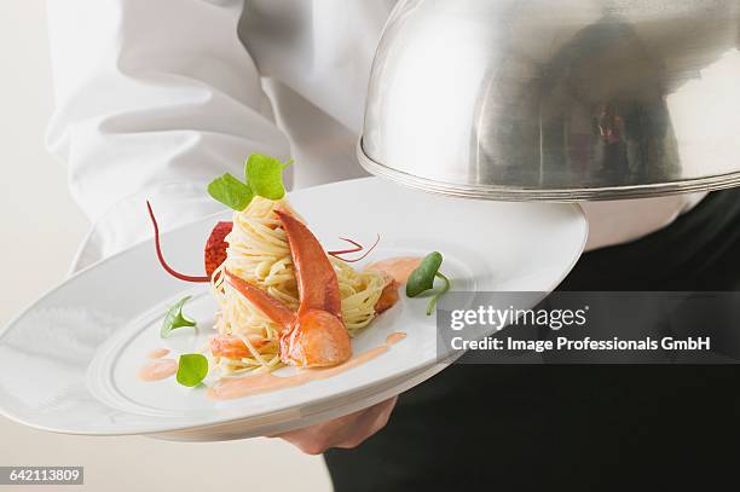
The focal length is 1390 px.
(1) How broad is the pasta seen at <278, 282>? [cm]
Solution: 8.2
(2) What's the camera's distance to the lobster claw seen at <314, 306>? [cm]
Solution: 67.0
